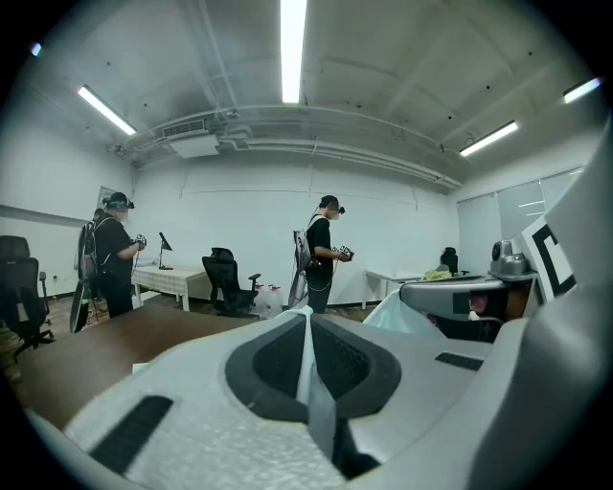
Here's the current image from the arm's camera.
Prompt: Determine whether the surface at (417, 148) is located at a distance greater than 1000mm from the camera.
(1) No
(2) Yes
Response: 2

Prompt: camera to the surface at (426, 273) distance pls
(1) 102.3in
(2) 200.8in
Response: 1

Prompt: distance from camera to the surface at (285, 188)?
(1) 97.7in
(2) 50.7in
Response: 1

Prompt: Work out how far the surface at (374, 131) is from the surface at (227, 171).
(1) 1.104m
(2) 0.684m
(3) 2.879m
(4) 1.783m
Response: 3

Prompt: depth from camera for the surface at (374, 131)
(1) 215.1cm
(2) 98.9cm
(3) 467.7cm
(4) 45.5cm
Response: 1

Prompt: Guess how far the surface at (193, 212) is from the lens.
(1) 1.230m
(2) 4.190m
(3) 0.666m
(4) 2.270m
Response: 4

